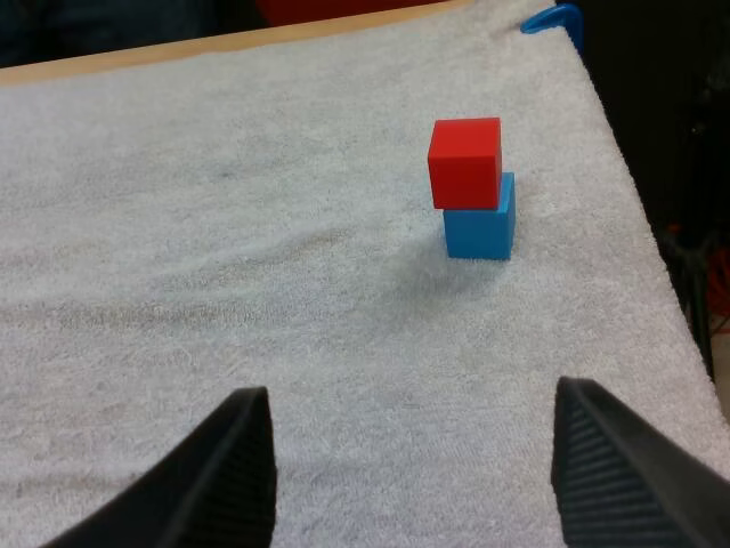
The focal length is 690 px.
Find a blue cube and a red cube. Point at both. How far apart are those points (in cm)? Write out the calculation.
Blue cube: at (477, 233), depth ≈ 43.0 cm
Red cube: at (464, 153), depth ≈ 39.5 cm
Offset across the image ≈ 4.5 cm
Depth offset = 43.0 - 39.5 = 3.5 cm
Distance = √(offset across the image² + depth offset²) = √(4.5² + 3.5²) = 5.7 cm
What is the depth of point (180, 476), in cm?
8.8
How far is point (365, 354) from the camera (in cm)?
40.6
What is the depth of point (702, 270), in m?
0.908
